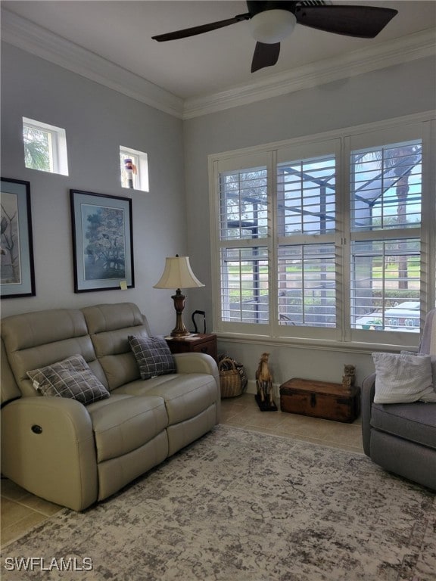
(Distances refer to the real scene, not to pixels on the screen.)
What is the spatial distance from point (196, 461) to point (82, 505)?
0.85 meters

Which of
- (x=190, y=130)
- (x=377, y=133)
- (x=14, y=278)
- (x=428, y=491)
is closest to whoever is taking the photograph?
(x=428, y=491)

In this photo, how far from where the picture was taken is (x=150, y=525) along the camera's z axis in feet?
7.00

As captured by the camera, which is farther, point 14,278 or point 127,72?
point 127,72

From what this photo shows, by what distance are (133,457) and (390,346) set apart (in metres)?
2.29

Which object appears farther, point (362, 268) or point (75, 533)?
point (362, 268)

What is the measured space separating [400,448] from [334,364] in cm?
142

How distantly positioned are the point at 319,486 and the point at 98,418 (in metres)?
1.38

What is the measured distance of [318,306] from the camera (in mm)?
3801

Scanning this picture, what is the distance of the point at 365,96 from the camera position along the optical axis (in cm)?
354

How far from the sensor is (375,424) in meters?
2.58

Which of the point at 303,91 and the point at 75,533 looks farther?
the point at 303,91

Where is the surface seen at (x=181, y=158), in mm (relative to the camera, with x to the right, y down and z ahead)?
(-411, -1478, 4578)

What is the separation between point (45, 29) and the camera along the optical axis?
300cm

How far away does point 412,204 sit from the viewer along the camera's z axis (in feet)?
11.0

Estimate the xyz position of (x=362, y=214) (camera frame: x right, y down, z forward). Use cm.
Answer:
(126, -66, 357)

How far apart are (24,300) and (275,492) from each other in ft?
7.08

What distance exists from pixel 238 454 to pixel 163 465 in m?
0.54

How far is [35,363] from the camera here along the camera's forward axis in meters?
2.68

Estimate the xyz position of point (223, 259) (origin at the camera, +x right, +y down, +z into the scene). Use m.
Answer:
(0.06, -0.34, 4.39)

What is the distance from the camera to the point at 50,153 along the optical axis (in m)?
3.26

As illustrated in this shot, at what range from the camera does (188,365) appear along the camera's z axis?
340cm

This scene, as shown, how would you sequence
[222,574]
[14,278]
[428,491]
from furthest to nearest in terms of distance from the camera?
[14,278] > [428,491] > [222,574]
